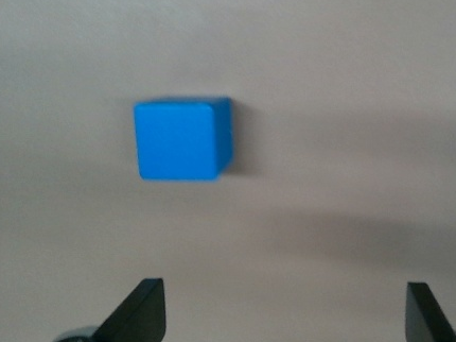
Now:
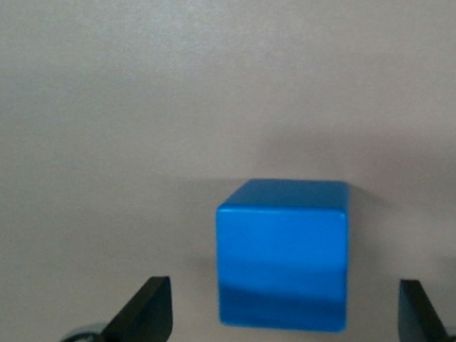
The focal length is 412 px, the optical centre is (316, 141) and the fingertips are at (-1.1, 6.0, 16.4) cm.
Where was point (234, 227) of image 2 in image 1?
[147, 120]
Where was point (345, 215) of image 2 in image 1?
[214, 109]
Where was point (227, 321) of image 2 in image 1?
[146, 177]
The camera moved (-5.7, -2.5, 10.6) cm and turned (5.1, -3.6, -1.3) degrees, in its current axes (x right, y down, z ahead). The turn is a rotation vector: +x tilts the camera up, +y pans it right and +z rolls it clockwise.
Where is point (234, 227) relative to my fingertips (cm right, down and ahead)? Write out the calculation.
Same point in image 1: (147, 120)
Lens distortion: small
Without the rotation = (147, 120) rotated by (-5.1, 3.6, 1.3) degrees = (177, 153)
Shift in y = 153 − 227 = -74 px
Pixels from centre = 153 − 141 = 12 px
Depth = (focal length × move down − pixels from centre × move ahead) / shift = (412 × (-2.5) − 12 × 10.6) / (-74) = (-1030 − 127.2) / (-74) = -1157.2 / (-74) = 15.6 cm
Right of the camera = (x − centre x) × depth / focal length = (234 − 316) × 15.6 / 412 = -3.1 cm
Down from the camera = (y − centre y) × depth / focal length = (227 − 141) × 15.6 / 412 = 3.3 cm
Offset = (right, down, depth) − fingertips = (-3.1, 3.3, 15.6) − (-1.1, 6.0, 16.4) = (-2.0, -2.7, -0.8) cm
Between the fingers? no
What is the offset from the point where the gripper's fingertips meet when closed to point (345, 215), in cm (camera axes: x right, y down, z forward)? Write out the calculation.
Same point in image 1: (214, 109)
Lens distortion: small
Without the rotation = (214, 109) rotated by (-5.1, 3.6, 1.3) degrees = (242, 144)
Shift in x = 242 − 345 = -103 px
Pixels from centre = 242 − 316 = -74 px
Depth = (focal length × move right − pixels from centre × move ahead) / shift = (412 × (-5.7) − (-74) × 10.6) / (-103) = (-2348.4 − (-784.4)) / (-103) = -1564 / (-103) = 15.2 cm
Right of the camera = (x − centre x) × depth / focal length = (345 − 316) × 15.2 / 412 = 1.1 cm
Down from the camera = (y − centre y) × depth / focal length = (215 − 141) × 15.2 / 412 = 2.7 cm
Offset = (right, down, depth) − fingertips = (1.1, 2.7, 15.2) − (-1.1, 6.0, 16.4) = (2.2, -3.3, -1.2) cm
Between the fingers? no
